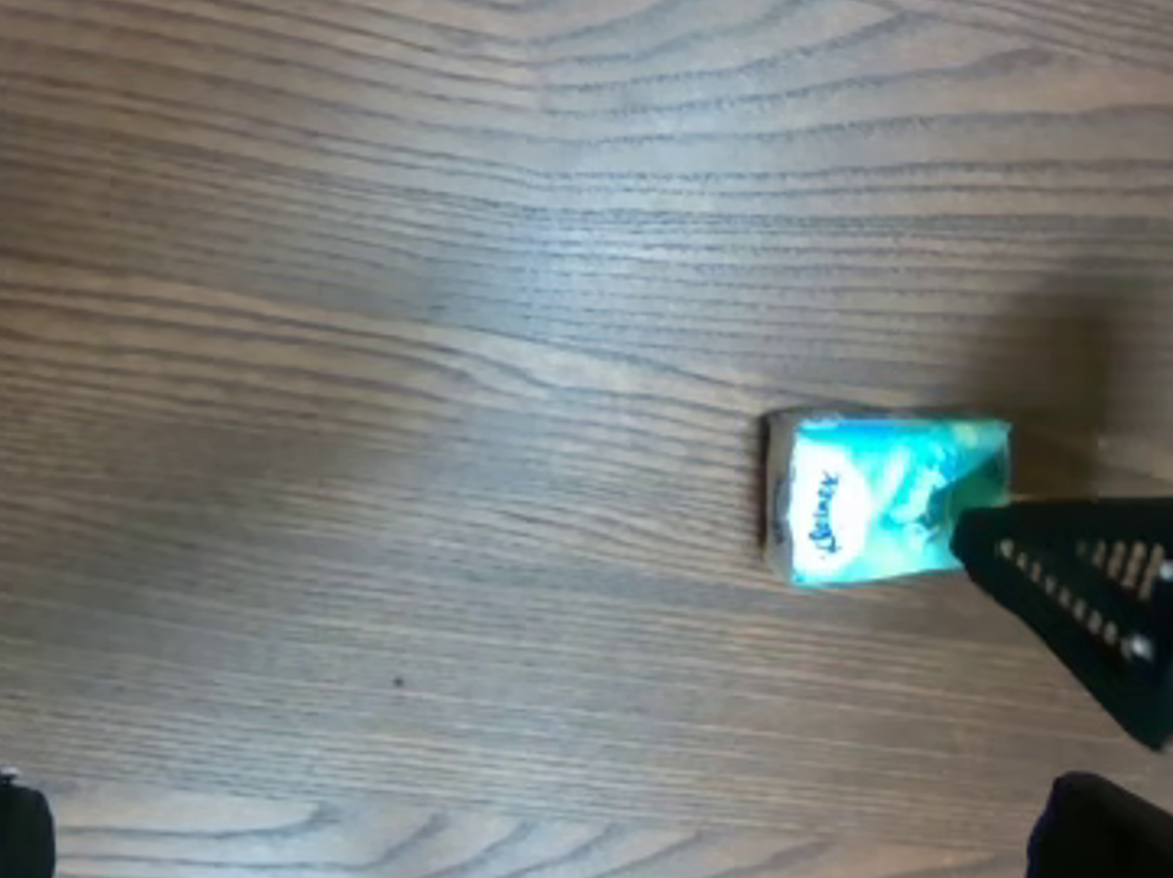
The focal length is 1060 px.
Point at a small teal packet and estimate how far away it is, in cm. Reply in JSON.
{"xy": [875, 482], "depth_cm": 32.8}
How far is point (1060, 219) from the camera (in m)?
0.35
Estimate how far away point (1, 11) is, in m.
0.29
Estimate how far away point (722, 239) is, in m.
0.34
